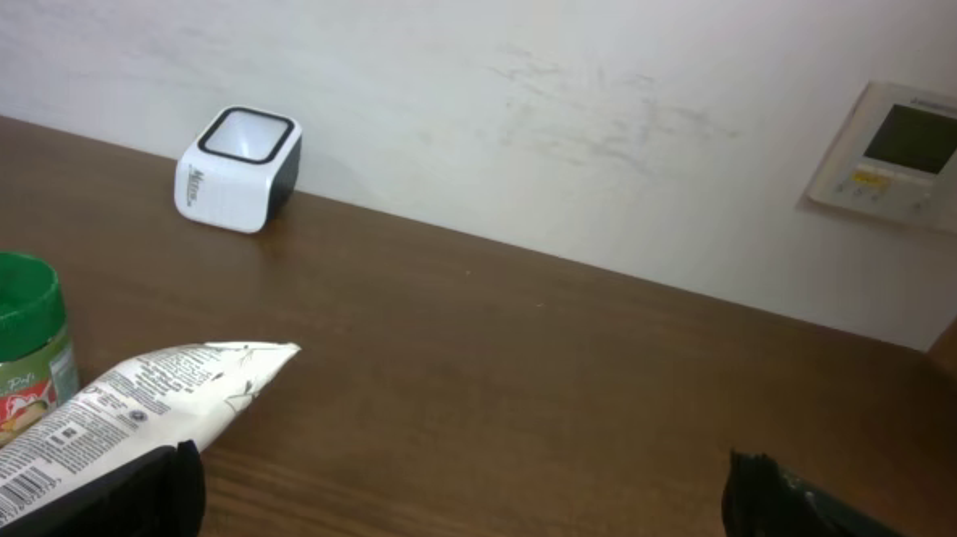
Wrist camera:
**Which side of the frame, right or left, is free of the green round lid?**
right

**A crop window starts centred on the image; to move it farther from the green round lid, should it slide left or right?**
right

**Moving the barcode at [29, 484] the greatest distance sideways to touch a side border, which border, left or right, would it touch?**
right

